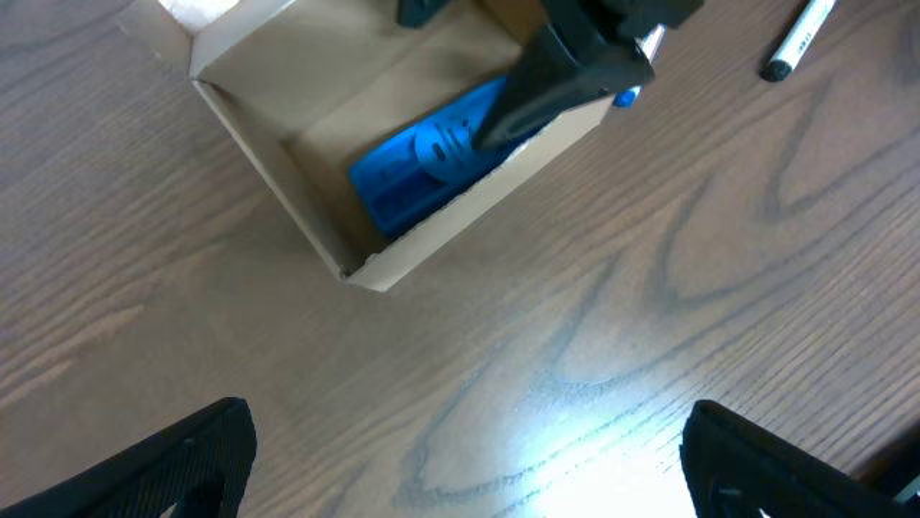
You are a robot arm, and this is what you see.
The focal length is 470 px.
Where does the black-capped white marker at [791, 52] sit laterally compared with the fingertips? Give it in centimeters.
22.1 cm to the right, approximately.

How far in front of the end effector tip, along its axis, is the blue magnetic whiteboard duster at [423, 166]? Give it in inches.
8.9 in along the approach axis.

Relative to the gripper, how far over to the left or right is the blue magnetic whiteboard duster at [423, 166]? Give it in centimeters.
I'd say 2.6 cm to the left.

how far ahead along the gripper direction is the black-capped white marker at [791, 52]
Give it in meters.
0.271 m ahead.

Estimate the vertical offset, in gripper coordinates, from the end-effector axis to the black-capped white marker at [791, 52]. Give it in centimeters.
Move 6.1 cm up.

